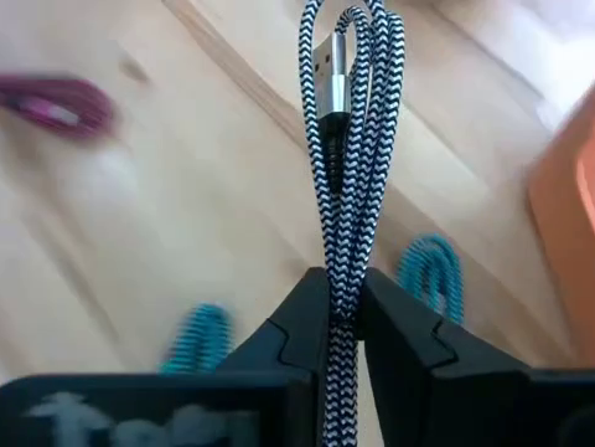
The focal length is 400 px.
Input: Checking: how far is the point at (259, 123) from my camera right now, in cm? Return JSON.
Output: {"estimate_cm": 20.2}
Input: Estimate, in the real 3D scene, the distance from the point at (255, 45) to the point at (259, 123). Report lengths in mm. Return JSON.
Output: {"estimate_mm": 46}
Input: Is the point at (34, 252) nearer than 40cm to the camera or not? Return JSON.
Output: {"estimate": true}
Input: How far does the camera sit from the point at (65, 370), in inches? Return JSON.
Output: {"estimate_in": 7.0}
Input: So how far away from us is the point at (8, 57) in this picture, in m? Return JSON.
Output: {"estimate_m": 0.221}
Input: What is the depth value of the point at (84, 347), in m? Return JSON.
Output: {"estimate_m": 0.179}
